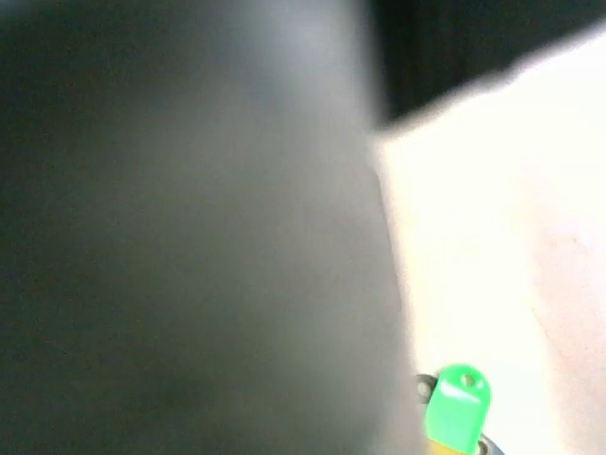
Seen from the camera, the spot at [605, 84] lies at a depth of 11 inches.
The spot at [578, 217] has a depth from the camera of 9 inches.
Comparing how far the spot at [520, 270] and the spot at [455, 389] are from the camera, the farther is the spot at [520, 270].
